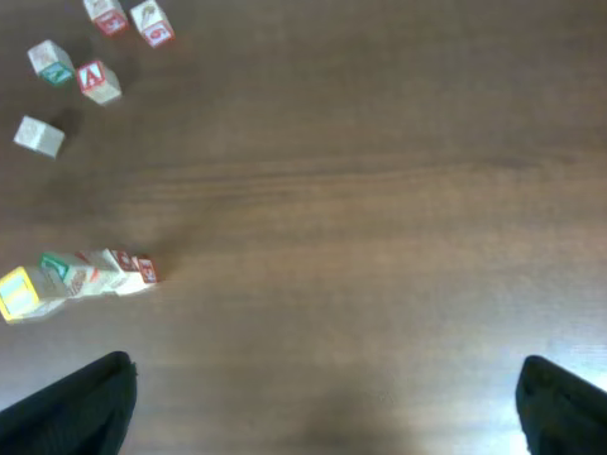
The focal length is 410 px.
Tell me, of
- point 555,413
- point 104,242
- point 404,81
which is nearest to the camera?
point 555,413

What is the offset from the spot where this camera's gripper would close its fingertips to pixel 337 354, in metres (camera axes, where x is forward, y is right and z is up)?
(0.312, 0.029, -0.092)

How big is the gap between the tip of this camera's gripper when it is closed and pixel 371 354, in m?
0.33

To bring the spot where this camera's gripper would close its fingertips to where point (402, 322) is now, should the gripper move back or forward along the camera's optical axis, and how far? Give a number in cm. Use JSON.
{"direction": "forward", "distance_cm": 30.6}

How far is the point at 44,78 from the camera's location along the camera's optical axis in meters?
0.49

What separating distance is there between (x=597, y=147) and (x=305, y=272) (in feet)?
1.05

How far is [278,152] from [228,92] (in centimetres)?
9.4

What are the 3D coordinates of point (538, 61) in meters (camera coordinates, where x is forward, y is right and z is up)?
(0.415, 0.246, 0.175)

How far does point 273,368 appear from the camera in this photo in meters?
0.41

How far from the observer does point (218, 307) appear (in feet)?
1.42

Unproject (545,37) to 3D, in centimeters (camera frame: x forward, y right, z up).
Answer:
(41.7, 25.6, 20.1)

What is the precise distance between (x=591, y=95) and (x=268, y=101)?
0.34 meters

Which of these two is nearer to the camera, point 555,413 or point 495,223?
point 555,413

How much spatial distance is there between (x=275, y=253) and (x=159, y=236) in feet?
0.43

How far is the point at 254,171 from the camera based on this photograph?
1.471ft

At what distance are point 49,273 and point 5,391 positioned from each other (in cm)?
23.5

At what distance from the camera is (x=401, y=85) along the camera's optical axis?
1.428 feet

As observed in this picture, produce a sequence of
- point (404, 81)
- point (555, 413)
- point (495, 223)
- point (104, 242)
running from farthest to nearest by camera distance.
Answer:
point (104, 242) → point (404, 81) → point (495, 223) → point (555, 413)

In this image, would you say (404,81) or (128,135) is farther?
(128,135)

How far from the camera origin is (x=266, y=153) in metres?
0.45

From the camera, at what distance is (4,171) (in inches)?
19.66

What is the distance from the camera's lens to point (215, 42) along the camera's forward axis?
480 mm

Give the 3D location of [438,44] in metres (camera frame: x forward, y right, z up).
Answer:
(0.435, 0.146, 0.198)

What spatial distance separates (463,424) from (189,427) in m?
0.27

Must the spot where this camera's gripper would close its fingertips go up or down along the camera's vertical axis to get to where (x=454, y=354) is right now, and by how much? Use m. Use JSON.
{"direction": "down", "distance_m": 0.088}

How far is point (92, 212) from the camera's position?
473 mm

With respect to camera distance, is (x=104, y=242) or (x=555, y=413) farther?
(x=104, y=242)
